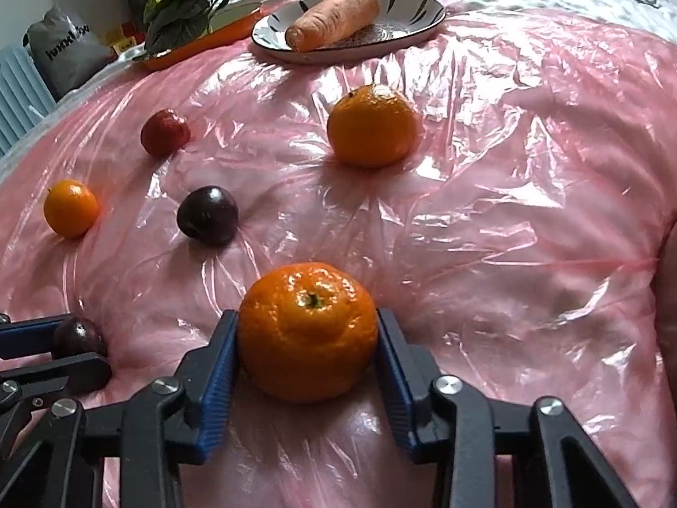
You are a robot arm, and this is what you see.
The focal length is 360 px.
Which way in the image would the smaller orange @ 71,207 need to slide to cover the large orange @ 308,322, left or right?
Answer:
Right.
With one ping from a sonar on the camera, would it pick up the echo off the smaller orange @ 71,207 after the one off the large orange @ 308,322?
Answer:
Yes.
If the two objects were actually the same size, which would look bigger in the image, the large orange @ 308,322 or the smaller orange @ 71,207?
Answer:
The large orange.
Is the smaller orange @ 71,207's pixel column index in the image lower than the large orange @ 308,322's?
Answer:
Yes.
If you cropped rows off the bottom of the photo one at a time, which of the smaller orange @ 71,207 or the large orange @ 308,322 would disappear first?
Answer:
The large orange.
